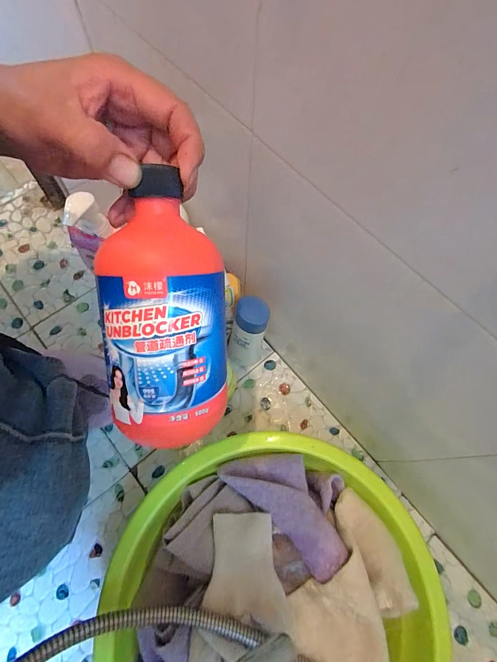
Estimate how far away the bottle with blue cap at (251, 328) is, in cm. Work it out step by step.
Edge pixels: (256, 296), (240, 368)
True size ≈ 11.1 cm
Size in pixels = √((256 − 240)² + (368 − 296)²) = 74 px
Focal length ≈ 330 px
Distance from the camera = focal length × true size / size in pixels = 330 × 11.1 / 74 = 49.5 cm
